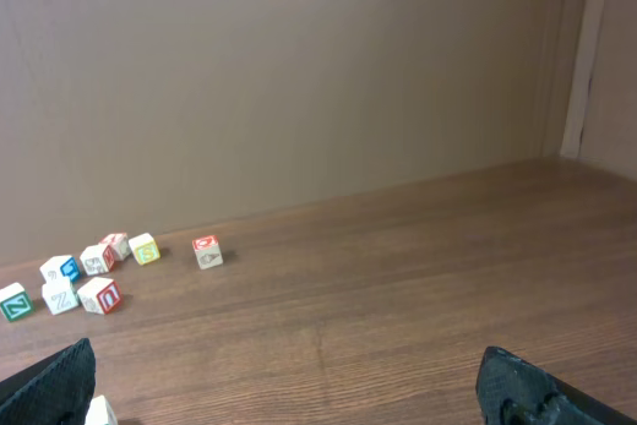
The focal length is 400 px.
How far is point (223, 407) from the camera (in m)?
0.314
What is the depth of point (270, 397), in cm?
31.5
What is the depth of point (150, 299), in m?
0.468
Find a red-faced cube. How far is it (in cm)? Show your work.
Pixel: (98, 293)
Edge pixels: (84, 304), (117, 287)
Apparent size = √((117 - 84)² + (304 - 287)²) = 37 px
Real size ≈ 4.0 cm
Distance from the camera = focal length × real size / apparent size = 400 × 4.0 / 37 = 43.2 cm
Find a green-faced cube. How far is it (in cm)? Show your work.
Pixel: (11, 298)
Edge pixels: (5, 287), (22, 316)
Apparent size = √((22 - 5)² + (316 - 287)²) = 34 px
Real size ≈ 4.0 cm
Distance from the camera = focal length × real size / apparent size = 400 × 4.0 / 34 = 47.1 cm
